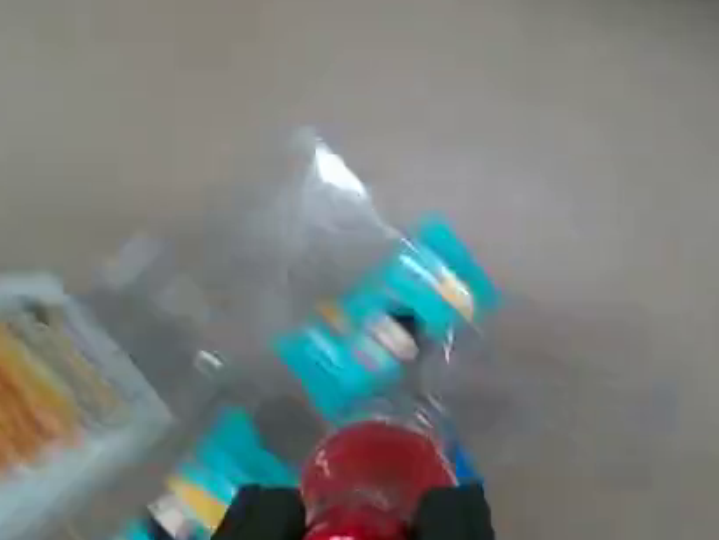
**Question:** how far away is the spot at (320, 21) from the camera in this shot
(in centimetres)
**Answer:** 49.7 centimeters.

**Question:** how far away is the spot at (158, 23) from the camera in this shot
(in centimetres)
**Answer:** 50.9 centimeters.

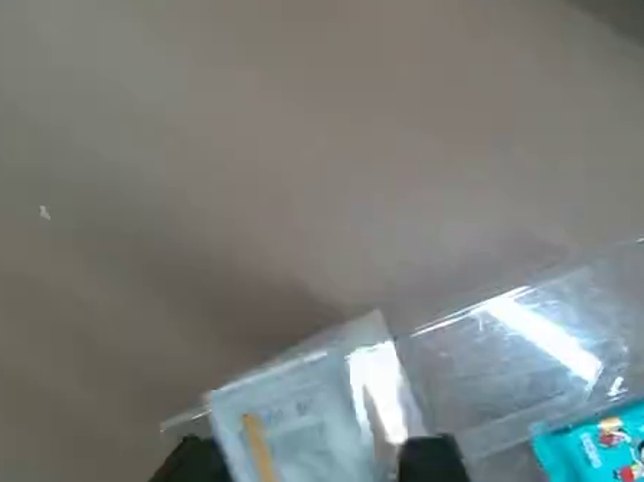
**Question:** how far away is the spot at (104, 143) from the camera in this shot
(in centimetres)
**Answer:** 47.4 centimeters.

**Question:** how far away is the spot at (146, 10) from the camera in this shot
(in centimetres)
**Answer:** 47.9 centimeters.

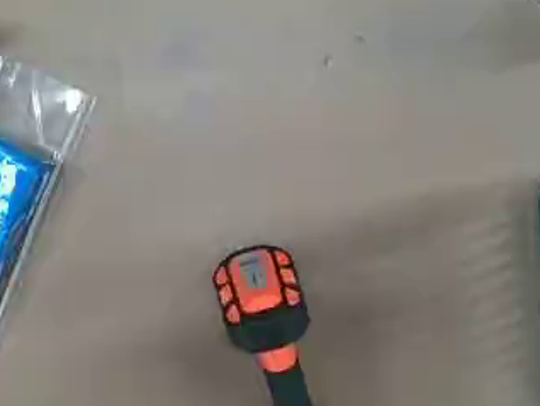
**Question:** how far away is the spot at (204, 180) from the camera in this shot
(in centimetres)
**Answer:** 59.0 centimeters.

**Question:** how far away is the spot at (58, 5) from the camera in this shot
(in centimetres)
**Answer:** 56.5 centimeters.

